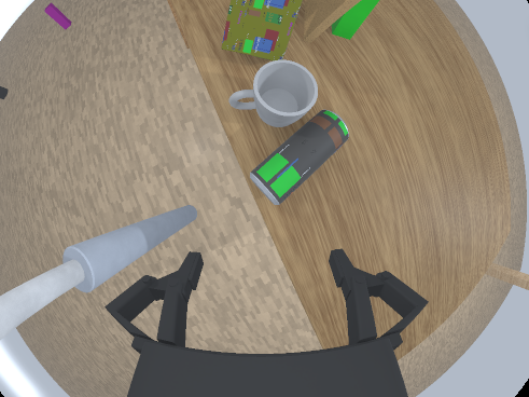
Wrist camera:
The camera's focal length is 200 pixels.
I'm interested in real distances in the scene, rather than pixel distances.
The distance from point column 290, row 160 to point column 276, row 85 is 4.7 inches.
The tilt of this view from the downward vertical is 6°.
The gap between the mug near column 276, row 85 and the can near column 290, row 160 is 0.4 inches.
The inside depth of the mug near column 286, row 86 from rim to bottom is 2.4 inches.
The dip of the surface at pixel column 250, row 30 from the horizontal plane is 50°.
